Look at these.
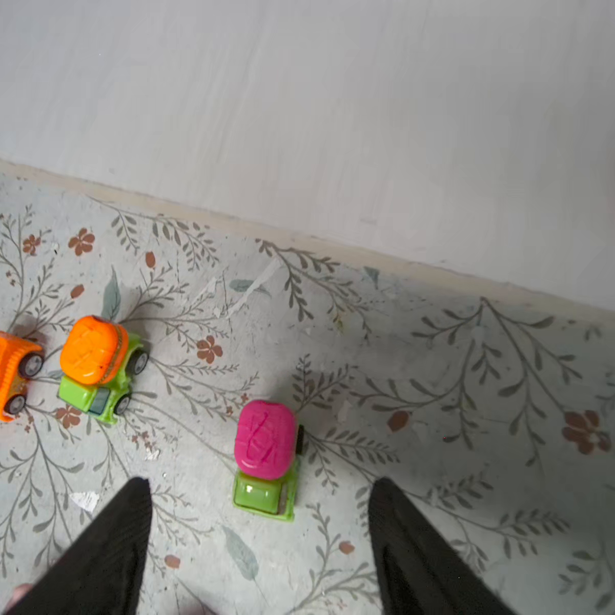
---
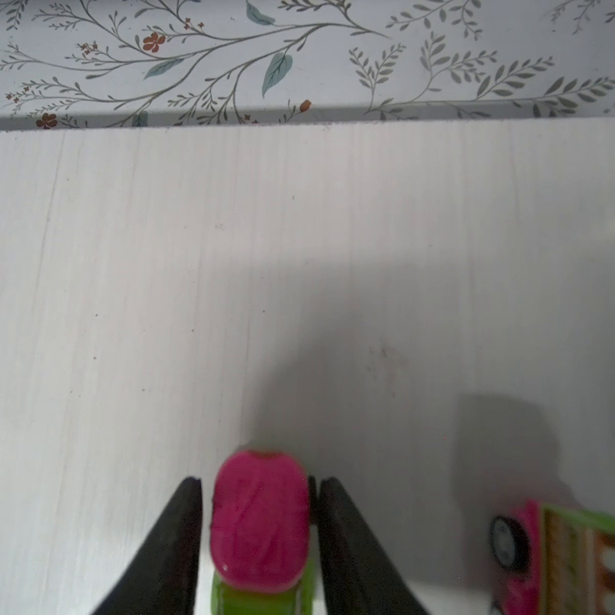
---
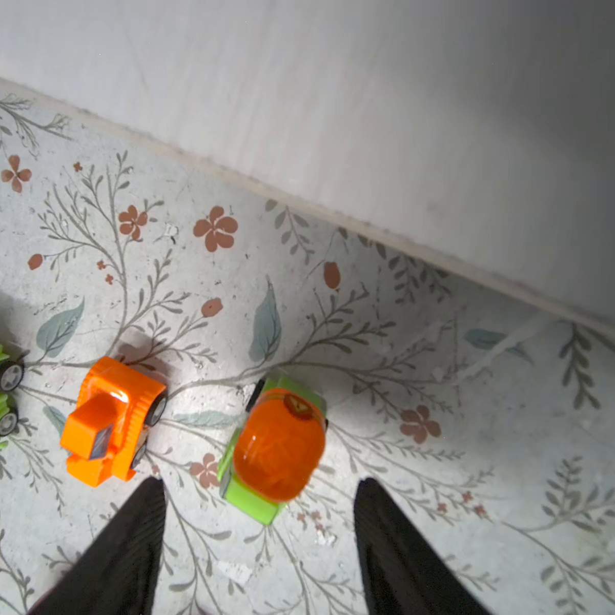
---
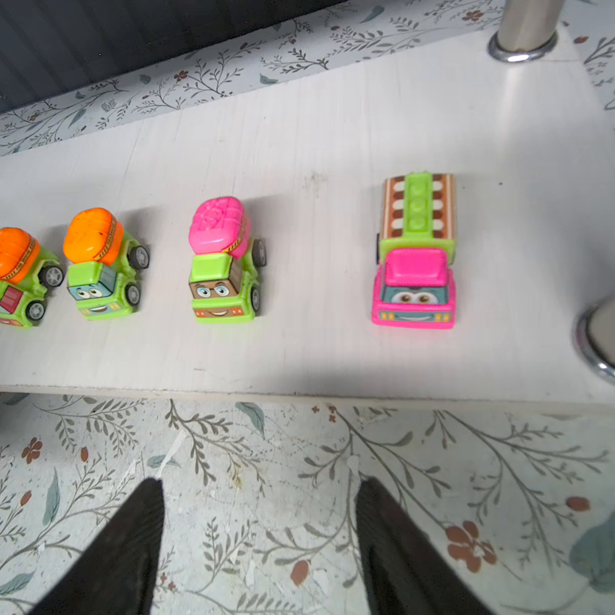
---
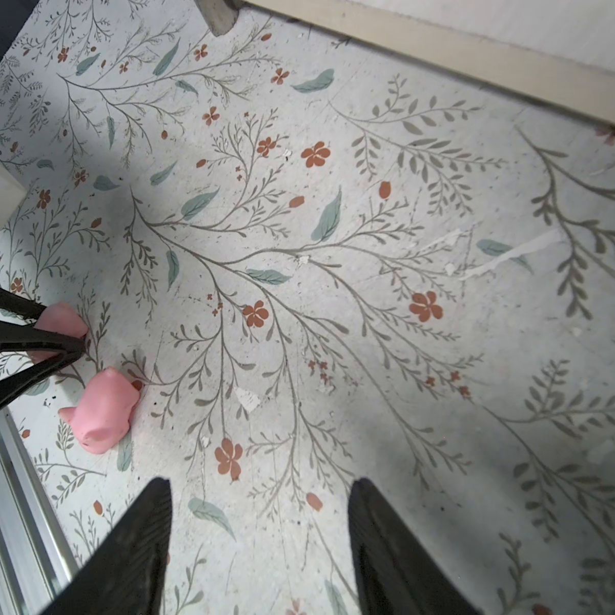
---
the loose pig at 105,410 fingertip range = 5in.
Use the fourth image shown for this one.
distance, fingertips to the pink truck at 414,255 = 4in.
